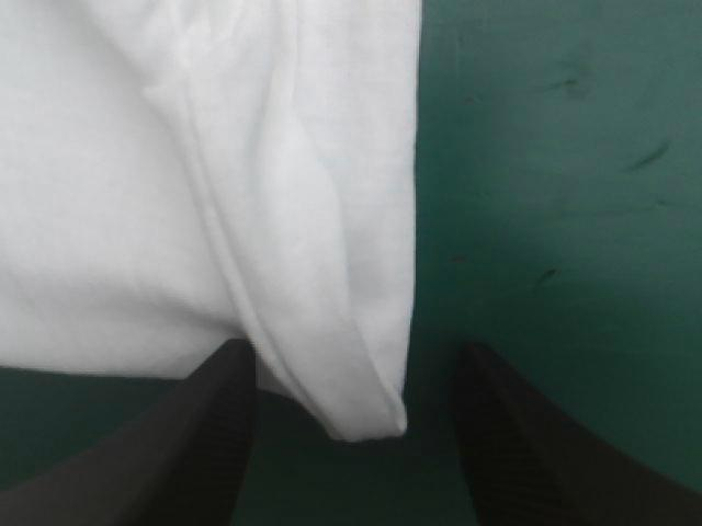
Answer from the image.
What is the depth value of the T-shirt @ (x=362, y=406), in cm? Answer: 11.7 cm.
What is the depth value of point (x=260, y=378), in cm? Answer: 12.8 cm.
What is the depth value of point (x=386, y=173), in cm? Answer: 11.1 cm.
